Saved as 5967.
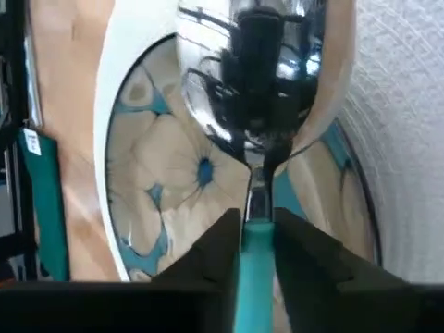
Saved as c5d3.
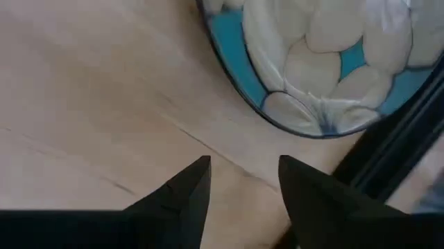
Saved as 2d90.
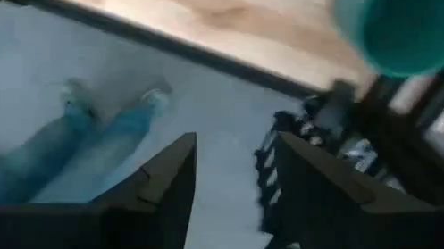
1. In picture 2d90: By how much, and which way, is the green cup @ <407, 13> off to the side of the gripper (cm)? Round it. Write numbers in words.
Right by eighteen centimetres
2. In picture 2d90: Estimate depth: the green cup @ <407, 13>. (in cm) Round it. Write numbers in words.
Twenty-seven centimetres
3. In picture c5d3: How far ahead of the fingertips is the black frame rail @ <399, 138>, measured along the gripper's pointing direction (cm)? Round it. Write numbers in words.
Twelve centimetres
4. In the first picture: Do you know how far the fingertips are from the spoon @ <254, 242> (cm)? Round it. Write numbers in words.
Two centimetres
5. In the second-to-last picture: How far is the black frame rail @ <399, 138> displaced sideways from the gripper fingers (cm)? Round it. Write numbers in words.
Right by seventeen centimetres
